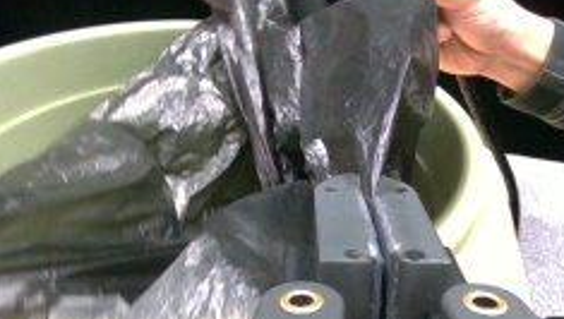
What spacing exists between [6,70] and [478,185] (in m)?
0.207

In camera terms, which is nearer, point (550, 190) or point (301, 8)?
point (301, 8)

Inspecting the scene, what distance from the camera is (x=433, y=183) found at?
21.9 cm

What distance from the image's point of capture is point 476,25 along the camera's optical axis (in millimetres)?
341

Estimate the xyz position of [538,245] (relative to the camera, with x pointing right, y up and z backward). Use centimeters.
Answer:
(73.2, -24.6, -142.8)

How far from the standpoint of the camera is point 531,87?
38.3cm

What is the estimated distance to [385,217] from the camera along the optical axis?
92 mm

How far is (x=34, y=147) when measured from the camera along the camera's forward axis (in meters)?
0.257

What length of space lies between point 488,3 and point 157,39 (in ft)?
0.688

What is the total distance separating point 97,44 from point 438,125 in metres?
0.172

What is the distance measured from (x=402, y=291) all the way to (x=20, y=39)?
1738 millimetres

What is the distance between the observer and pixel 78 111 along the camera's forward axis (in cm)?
27.3

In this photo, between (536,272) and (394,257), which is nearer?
(394,257)

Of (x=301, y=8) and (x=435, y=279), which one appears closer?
(x=435, y=279)

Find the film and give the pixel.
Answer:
(166, 135)

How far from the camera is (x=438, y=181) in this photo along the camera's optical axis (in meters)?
0.214

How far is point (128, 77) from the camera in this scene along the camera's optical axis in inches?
11.16

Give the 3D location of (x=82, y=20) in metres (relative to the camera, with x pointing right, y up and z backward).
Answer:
(-0.555, 0.388, -1.513)
